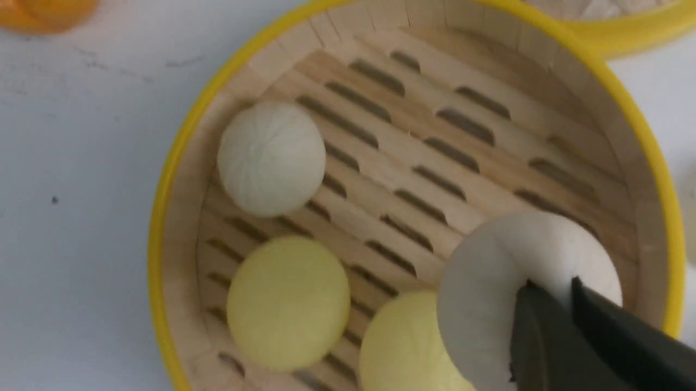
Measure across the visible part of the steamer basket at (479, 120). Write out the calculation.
Real span ≈ 21.3 cm
Edge pixels: (151, 227), (654, 141)
Span in the image = √((654 - 151)² + (227 - 141)²) = 510 px
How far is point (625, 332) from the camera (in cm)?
8.7
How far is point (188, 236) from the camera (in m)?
0.25
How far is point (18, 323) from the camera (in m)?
0.31
